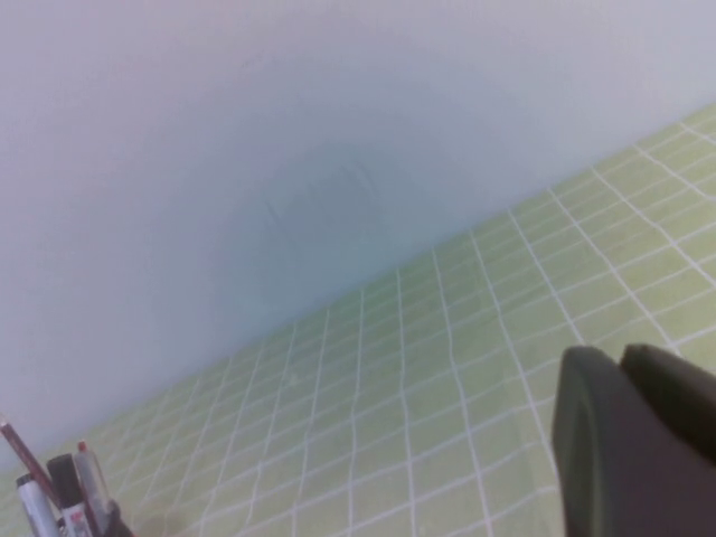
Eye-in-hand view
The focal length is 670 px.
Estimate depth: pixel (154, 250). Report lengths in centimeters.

Its depth is about 80.8 centimeters.

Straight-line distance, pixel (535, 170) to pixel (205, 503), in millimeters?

Approximately 483 millimeters.

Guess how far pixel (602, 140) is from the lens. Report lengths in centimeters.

Looks like 73.2 centimeters.

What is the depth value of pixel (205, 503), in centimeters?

The depth is 59.1 centimeters.

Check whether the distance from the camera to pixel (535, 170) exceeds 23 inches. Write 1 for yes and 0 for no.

1

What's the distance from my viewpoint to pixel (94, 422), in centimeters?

91.2 centimeters from the camera.

